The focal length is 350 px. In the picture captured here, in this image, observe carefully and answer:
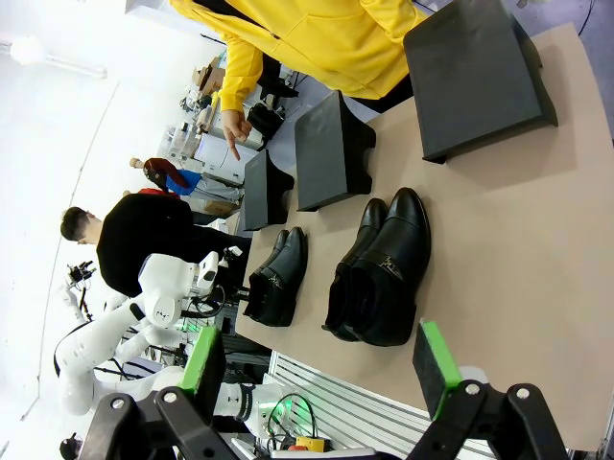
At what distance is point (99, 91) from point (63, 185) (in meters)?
1.676

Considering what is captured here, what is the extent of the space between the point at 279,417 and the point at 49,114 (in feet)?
19.219

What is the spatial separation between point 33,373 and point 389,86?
20.533ft

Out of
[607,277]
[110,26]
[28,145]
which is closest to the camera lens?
[607,277]

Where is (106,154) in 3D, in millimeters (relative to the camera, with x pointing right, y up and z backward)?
(-3302, 1343, -4950)

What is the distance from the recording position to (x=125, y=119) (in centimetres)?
506.3

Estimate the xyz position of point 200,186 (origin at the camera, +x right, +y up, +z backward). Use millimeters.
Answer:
(-1664, 773, -5160)

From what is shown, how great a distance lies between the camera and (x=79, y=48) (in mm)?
3743

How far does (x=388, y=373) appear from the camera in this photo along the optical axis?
0.541m

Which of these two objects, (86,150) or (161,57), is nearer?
(161,57)

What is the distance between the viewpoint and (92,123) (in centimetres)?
475.2

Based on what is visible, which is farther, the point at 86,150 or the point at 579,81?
the point at 86,150

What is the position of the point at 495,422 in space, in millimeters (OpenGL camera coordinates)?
(58, -57, -85)

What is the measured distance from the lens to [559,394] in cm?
28.8

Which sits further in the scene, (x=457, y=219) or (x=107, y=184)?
(x=107, y=184)

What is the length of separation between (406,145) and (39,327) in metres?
5.952

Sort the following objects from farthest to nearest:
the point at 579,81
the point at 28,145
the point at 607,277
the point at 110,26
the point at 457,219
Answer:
the point at 28,145, the point at 110,26, the point at 457,219, the point at 579,81, the point at 607,277

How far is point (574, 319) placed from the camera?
30.3cm

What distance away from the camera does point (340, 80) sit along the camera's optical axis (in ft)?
2.871

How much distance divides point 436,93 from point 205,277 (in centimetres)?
63.0

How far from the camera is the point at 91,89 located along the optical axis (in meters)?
4.654

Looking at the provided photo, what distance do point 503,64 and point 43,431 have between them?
5.292 m

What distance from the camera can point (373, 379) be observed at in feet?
1.857
